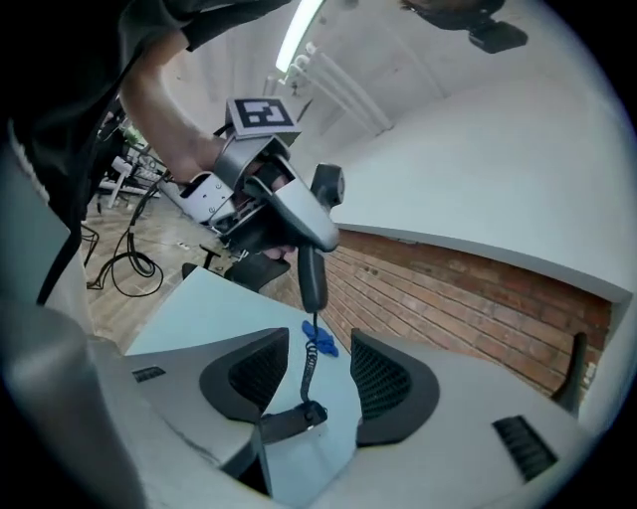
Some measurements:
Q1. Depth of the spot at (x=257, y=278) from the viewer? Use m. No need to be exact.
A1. That's 1.40 meters.

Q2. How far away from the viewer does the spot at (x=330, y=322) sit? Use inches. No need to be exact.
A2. 35 inches, roughly.

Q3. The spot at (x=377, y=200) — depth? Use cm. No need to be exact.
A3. Depth: 94 centimeters.

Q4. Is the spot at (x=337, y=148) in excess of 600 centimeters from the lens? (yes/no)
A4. No.

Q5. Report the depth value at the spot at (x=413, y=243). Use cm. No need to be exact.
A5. Approximately 73 centimeters.

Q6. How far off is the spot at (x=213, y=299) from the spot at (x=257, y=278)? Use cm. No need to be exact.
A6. Around 90 centimeters.

